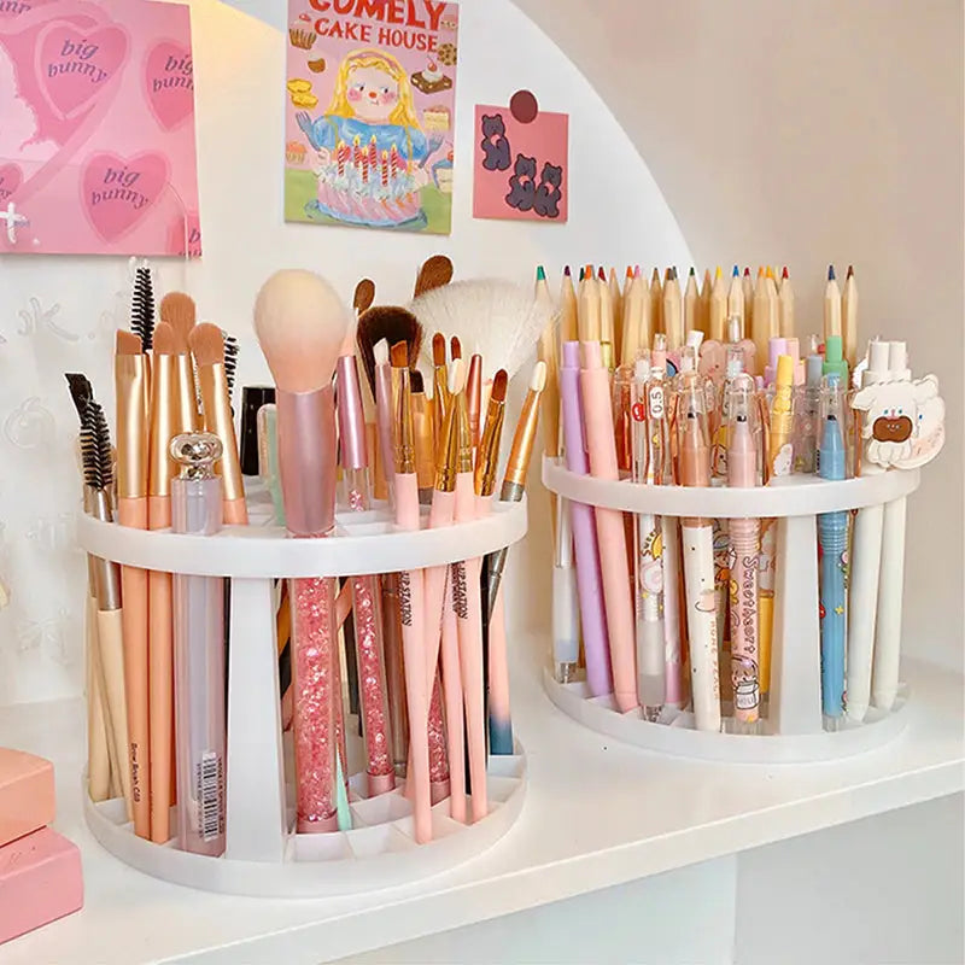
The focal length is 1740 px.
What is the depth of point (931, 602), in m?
0.796
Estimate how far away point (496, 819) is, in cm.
61.4
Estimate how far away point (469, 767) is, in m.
0.619
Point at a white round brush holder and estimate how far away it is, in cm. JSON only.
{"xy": [262, 734], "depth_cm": 57.8}
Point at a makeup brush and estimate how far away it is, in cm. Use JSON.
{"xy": [308, 512], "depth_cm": 56.9}
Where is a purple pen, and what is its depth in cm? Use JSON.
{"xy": [584, 530], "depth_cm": 72.6}
